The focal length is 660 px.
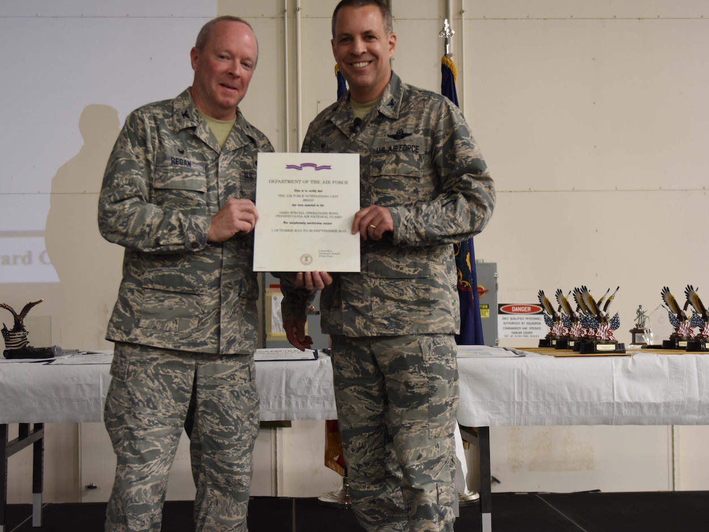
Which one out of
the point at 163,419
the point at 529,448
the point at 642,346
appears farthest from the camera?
the point at 529,448

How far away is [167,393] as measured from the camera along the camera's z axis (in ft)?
5.83

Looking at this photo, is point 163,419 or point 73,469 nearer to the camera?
point 163,419

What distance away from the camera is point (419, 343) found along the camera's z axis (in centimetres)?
180

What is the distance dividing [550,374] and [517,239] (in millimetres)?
1359

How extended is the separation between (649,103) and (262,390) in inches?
116

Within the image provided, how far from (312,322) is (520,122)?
1.76 metres

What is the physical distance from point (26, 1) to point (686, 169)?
13.2 feet

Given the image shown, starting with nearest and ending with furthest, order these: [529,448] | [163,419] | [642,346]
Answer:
[163,419] → [642,346] → [529,448]

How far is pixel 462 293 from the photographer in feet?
11.5

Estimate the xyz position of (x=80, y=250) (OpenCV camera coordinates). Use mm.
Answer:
(-1591, -89, 3814)

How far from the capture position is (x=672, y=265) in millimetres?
4053

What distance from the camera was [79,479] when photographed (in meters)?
3.75

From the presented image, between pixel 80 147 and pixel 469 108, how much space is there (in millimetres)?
2311

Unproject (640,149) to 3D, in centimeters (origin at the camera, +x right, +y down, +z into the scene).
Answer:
(173, -70, 409)

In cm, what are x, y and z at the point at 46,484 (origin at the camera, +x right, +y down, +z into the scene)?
(-177, 126, 373)

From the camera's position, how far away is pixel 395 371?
1.82 metres

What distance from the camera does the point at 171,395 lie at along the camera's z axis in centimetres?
179

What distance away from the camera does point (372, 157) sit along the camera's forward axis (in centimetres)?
191

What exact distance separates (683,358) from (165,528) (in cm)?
246

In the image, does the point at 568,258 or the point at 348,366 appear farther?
the point at 568,258

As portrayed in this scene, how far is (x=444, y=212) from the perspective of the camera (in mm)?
1793

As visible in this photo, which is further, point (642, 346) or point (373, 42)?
point (642, 346)
